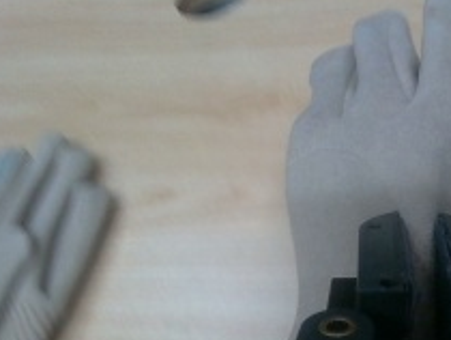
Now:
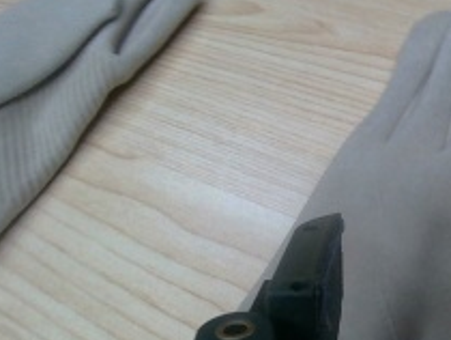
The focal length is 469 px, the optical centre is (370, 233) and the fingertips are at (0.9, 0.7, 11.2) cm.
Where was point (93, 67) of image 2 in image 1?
[25, 317]
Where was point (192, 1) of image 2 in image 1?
[104, 206]
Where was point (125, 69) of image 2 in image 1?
[58, 304]
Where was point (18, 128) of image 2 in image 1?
out of view
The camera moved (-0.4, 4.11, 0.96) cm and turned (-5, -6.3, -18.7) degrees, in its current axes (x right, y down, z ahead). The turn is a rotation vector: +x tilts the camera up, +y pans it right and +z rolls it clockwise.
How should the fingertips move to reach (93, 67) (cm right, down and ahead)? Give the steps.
In image 1: (25, 317)
Lens distortion: small
Corrected for the turn = (25, 317) rotated by (5, 6.3, 18.7) degrees = (97, 173)
Disparity in y = 173 − 67 = 106 px
Pixels from centre = 173 − 233 = -60 px
Depth = (focal length × move down − pixels from centre × move ahead) / disparity = (469 × 4.11 − (-60) × 0.96) / 106 = (1927.59 − (-57.6)) / 106 = 1985.19 / 106 = 18.7 cm
Right of the camera = (x − centre x) × depth / focal length = (93 − 370) × 18.7 / 469 = -11.0 cm
Down from the camera = (y − centre y) × depth / focal length = (67 − 233) × 18.7 / 469 = -6.6 cm
From the fingertips = (right, down, depth) − fingertips = (-11.0, -6.6, 18.7) − (0.9, 0.7, 11.2) = (-11.9, -7.3, 7.5) cm
If I closed now, would that point be between the fingertips? no
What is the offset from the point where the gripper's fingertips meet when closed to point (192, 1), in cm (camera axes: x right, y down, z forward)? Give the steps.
In image 1: (104, 206)
Lens distortion: small
Corrected for the turn = (104, 206) rotated by (5, 6.3, 18.7) degrees = (192, 95)
Disparity in y = 95 − 1 = 94 px
Pixels from centre = 95 − 233 = -138 px
Depth = (focal length × move down − pixels from centre × move ahead) / disparity = (469 × 4.11 − (-138) × 0.96) / 94 = (1927.59 − (-132.48)) / 94 = 2060.07 / 94 = 21.9 cm
Right of the camera ≈ -8.4 cm
Down from the camera ≈ -11.0 cm
From the fingertips = (right, down, depth) − fingertips = (-8.4, -11.0, 21.9) − (0.9, 0.7, 11.2) = (-9.3, -11.7, 10.7) cm
If I closed now, would that point be between the fingertips? no
